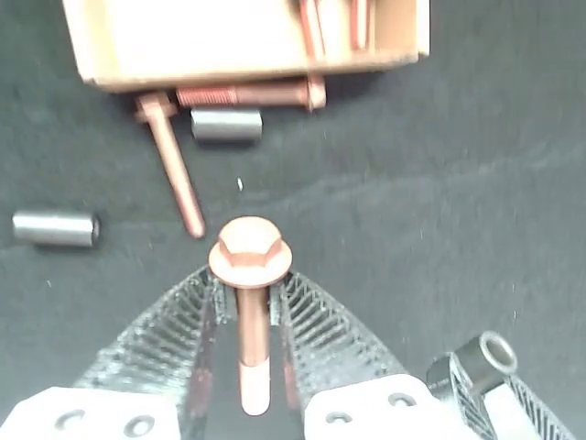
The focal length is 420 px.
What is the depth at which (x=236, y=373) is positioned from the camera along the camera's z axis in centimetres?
23.1

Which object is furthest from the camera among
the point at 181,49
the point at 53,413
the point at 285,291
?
the point at 181,49

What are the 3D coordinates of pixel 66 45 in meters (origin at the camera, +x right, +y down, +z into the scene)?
(-0.101, -0.078, 0.194)

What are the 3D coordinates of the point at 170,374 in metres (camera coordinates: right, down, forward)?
(-0.023, 0.032, 0.085)

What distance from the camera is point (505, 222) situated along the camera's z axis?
23.3 cm

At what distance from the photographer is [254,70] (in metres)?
0.17

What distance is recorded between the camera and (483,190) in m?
0.23

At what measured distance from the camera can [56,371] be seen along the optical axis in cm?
21.8

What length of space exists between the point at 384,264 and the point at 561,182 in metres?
0.11

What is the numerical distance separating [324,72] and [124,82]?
0.295ft

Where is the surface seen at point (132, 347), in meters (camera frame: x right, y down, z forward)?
(-0.032, 0.028, 0.088)

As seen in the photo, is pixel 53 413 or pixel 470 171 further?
pixel 470 171

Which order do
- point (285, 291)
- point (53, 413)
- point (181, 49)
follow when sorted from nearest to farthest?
point (53, 413) → point (285, 291) → point (181, 49)

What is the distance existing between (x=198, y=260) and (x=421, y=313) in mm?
128

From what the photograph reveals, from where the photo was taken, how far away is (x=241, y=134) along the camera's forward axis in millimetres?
201

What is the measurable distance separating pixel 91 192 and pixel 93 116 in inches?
1.43

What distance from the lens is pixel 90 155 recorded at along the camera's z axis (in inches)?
8.00

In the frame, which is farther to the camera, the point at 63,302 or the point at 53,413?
the point at 63,302

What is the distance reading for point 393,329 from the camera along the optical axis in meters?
0.23

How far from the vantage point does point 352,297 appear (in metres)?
0.23

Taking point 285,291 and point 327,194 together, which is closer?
point 285,291

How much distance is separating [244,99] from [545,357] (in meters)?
0.23

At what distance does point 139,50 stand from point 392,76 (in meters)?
0.12
